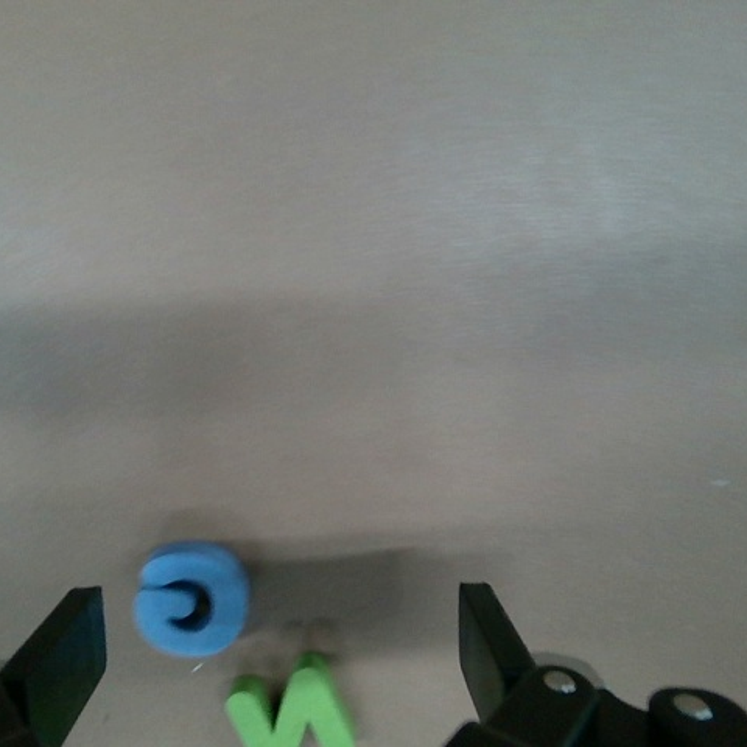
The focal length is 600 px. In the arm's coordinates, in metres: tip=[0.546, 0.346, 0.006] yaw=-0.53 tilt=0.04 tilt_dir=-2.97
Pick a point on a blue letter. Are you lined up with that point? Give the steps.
Blue letter: at (192, 596)
Going straight down, the gripper lands at: (284, 578)
Offset right in the picture ~ -0.025 m
Offset up in the picture ~ -0.002 m
Picture right, in the arm's axes = (cos(yaw), sin(yaw)) = (cos(-0.53), sin(-0.53)) = (0.863, -0.506)
Picture up, in the arm's axes = (-sin(yaw), cos(yaw)) = (0.506, 0.863)
Move = offset right * picture right + offset up * picture up = -0.025 * (0.863, -0.506) + (-0.002) * (0.506, 0.863) = (-0.023, 0.011) m
Target = tip + move = (0.546, 0.346) + (-0.023, 0.011) = (0.523, 0.357) m
Length of the move = sqrt((-0.023)**2 + 0.011**2) = 0.025 m
Lined up (within 0.02 m)? 0.025 >= 0.02, so no
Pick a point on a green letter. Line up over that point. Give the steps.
Green letter: at (294, 708)
Going straight down, the gripper lands at: (284, 578)
Offset right in the picture ~ 0.003 m
Offset up in the picture ~ -0.037 m
Picture right, in the arm's axes = (cos(yaw), sin(yaw)) = (cos(-0.53), sin(-0.53)) = (0.863, -0.506)
Picture up, in the arm's axes = (-sin(yaw), cos(yaw)) = (0.506, 0.863)
Move = offset right * picture right + offset up * picture up = 0.003 * (0.863, -0.506) + (-0.037) * (0.506, 0.863) = (-0.016, -0.033) m
Target = tip + move = (0.546, 0.346) + (-0.016, -0.033) = (0.530, 0.313) m
Length of the move = sqrt((-0.016)**2 + (-0.033)**2) = 0.037 m
Lined up before moving (within 0.02 m)? 0.037 >= 0.02, so no
